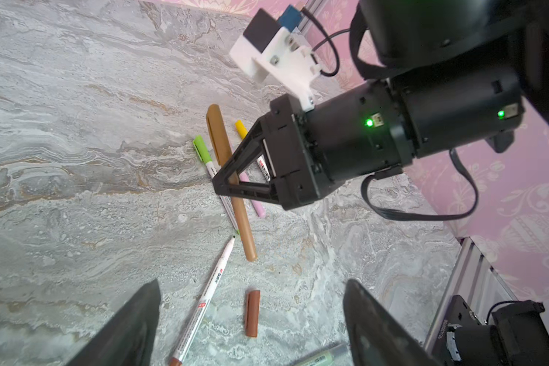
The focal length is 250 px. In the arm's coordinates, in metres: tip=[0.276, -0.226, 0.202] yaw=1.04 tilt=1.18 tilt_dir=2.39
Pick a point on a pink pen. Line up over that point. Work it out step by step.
Pink pen: at (260, 210)
Going straight down, the gripper lands at: (149, 334)
Gap right in the image ≈ 0.116 m
Gap up in the image ≈ 0.136 m
Image right, in the arm's axes = (cos(yaw), sin(yaw)) = (cos(1.04), sin(1.04)) = (0.506, 0.862)
Image up, in the arm's axes = (-sin(yaw), cos(yaw)) = (-0.862, 0.506)
Move = gap right × image right + gap up × image up = 0.116 × (0.506, 0.862) + 0.136 × (-0.862, 0.506) = (-0.059, 0.169) m
Goal = tip + move = (0.276, -0.226) + (-0.059, 0.169) = (0.217, -0.057) m
Distance to move = √((-0.059)² + 0.169²) = 0.179 m
Already lined up (within 0.02 m)? 0.179 ≥ 0.02, so no
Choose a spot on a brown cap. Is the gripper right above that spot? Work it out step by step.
Brown cap: at (253, 296)
Going straight down, the gripper lands at: (149, 334)
Gap right in the image ≈ 0.103 m
Gap up in the image ≈ 0.035 m
Image right, in the arm's axes = (cos(yaw), sin(yaw)) = (cos(1.04), sin(1.04)) = (0.506, 0.862)
Image up, in the arm's axes = (-sin(yaw), cos(yaw)) = (-0.862, 0.506)
Move = gap right × image right + gap up × image up = 0.103 × (0.506, 0.862) + 0.035 × (-0.862, 0.506) = (0.022, 0.106) m
Goal = tip + move = (0.276, -0.226) + (0.022, 0.106) = (0.298, -0.120) m
Distance to move = √(0.022² + 0.106²) = 0.108 m
Lined up (within 0.02 m)? 0.108 ≥ 0.02, so no
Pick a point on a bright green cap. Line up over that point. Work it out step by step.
Bright green cap: at (199, 144)
Going straight down, the gripper lands at: (149, 334)
Gap right in the image ≈ 0.016 m
Gap up in the image ≈ 0.208 m
Image right, in the arm's axes = (cos(yaw), sin(yaw)) = (cos(1.04), sin(1.04)) = (0.506, 0.862)
Image up, in the arm's axes = (-sin(yaw), cos(yaw)) = (-0.862, 0.506)
Move = gap right × image right + gap up × image up = 0.016 × (0.506, 0.862) + 0.208 × (-0.862, 0.506) = (-0.171, 0.119) m
Goal = tip + move = (0.276, -0.226) + (-0.171, 0.119) = (0.105, -0.107) m
Distance to move = √((-0.171)² + 0.119²) = 0.208 m
Already lined up (within 0.02 m)? 0.208 ≥ 0.02, so no
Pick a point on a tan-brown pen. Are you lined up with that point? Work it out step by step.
Tan-brown pen: at (214, 117)
Going straight down, the gripper lands at: (149, 334)
Gap right in the image ≈ -0.001 m
Gap up in the image ≈ 0.148 m
Image right, in the arm's axes = (cos(yaw), sin(yaw)) = (cos(1.04), sin(1.04)) = (0.506, 0.862)
Image up, in the arm's axes = (-sin(yaw), cos(yaw)) = (-0.862, 0.506)
Move = gap right × image right + gap up × image up = -0.001 × (0.506, 0.862) + 0.148 × (-0.862, 0.506) = (-0.128, 0.074) m
Goal = tip + move = (0.276, -0.226) + (-0.128, 0.074) = (0.148, -0.152) m
Distance to move = √((-0.128)² + 0.074²) = 0.148 m
Lined up (within 0.02 m)? 0.148 ≥ 0.02, so no
